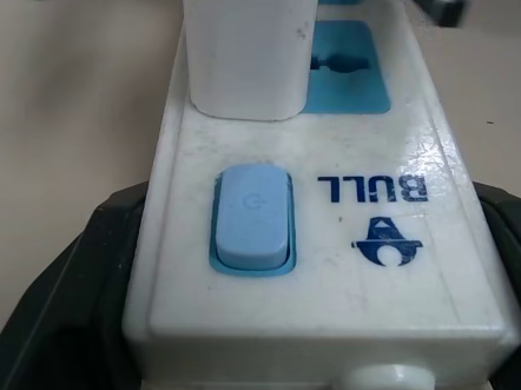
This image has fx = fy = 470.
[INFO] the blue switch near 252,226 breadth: 1.2 centimeters
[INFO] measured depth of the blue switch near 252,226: 6.9 centimeters
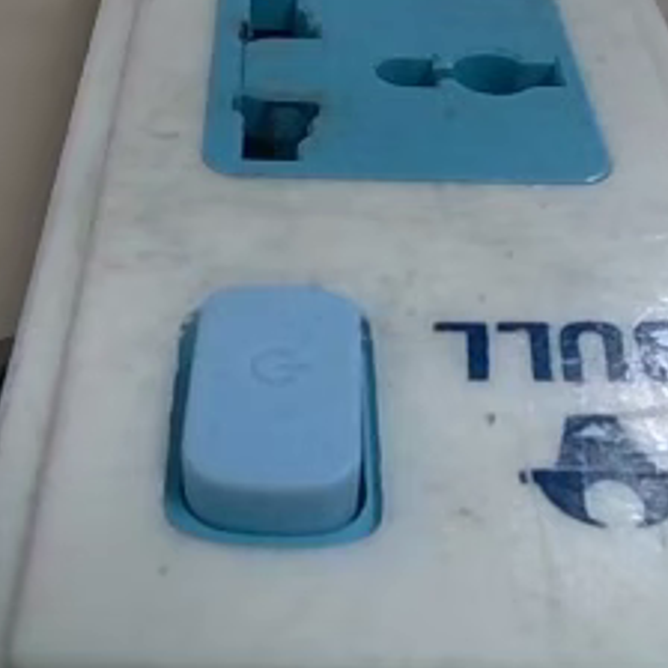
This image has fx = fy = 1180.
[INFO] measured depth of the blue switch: 6.9 centimeters
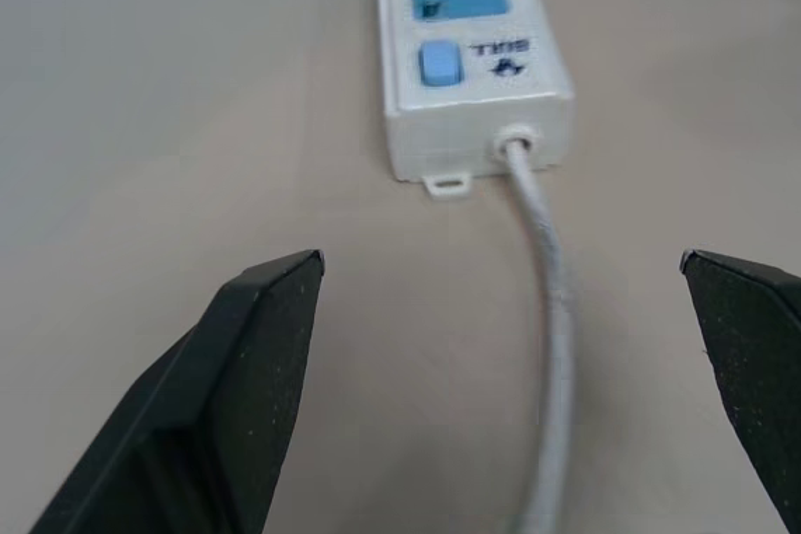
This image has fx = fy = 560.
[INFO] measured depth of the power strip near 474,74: 16.2 centimeters
